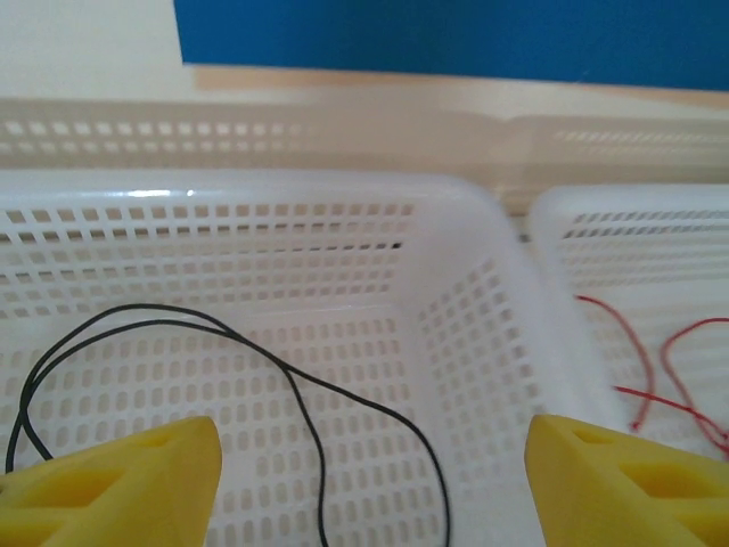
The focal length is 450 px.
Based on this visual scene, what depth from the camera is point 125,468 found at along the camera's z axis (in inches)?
2.79

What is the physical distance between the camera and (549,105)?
0.315m

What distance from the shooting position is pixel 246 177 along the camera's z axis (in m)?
0.232

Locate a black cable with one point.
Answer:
[285,366]

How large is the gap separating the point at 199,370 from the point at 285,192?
0.124m

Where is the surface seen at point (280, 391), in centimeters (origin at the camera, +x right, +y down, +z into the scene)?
(-5.2, 7.3, 27.7)

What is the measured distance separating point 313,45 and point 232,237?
113mm

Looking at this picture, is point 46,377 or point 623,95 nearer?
point 46,377

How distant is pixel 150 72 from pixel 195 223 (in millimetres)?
82

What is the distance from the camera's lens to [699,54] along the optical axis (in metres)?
0.301

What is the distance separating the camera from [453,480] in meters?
0.264

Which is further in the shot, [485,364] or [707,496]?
[485,364]

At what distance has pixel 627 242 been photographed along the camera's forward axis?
328mm

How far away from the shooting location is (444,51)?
0.259 metres

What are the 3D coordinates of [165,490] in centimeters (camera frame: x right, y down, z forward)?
(-3.3, 3.5, 7.2)

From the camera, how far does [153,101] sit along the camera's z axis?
0.247m

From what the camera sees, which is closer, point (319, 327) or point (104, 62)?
point (104, 62)

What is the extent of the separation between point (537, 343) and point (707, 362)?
23.8 cm
